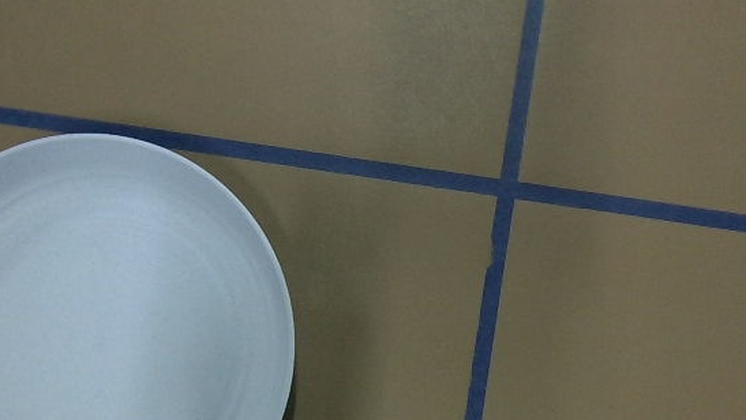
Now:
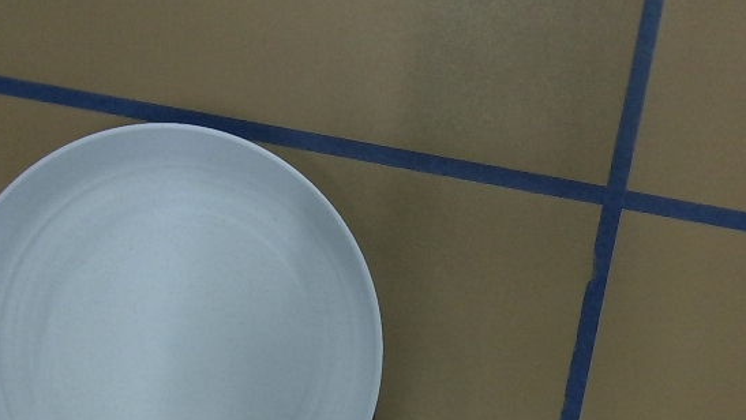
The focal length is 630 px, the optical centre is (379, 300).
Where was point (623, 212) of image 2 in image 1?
[516, 201]
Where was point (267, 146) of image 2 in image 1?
[184, 153]
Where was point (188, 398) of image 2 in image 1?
[118, 394]
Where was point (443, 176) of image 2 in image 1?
[351, 175]
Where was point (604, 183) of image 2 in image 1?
[498, 176]
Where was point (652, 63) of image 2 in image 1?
[536, 65]
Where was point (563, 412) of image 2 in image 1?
[471, 388]
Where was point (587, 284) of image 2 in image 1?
[486, 269]
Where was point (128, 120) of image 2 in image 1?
[52, 132]
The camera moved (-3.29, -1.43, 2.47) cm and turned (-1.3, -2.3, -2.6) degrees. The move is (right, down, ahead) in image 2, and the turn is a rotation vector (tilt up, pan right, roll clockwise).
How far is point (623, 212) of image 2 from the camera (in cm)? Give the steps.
In image 1: (516, 201)
Lens distortion: small
Without the rotation = (516, 201) rotated by (1.3, 2.3, 2.6) degrees = (548, 192)
Disparity in x = 548 - 623 = -75 px
Pixels from centre = 548 - 379 = 169 px
Depth = (focal length · move right - pixels from centre · move ahead) / disparity = (630 · (-3.29) - 169 · 2.47) / (-75) = (-2072.7 - 417.43) / (-75) = -2490.13 / (-75) = 33.2 cm
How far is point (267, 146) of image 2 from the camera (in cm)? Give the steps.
In image 1: (184, 153)
Lens distortion: small
Without the rotation = (184, 153) rotated by (1.3, 2.3, 2.6) degrees = (217, 132)
Disparity in x = 217 - 267 = -50 px
Pixels from centre = 217 - 379 = -162 px
Depth = (focal length · move right - pixels from centre · move ahead) / disparity = (630 · (-3.29) - (-162) · 2.47) / (-50) = (-2072.7 - (-400.14)) / (-50) = -1672.56 / (-50) = 33.5 cm
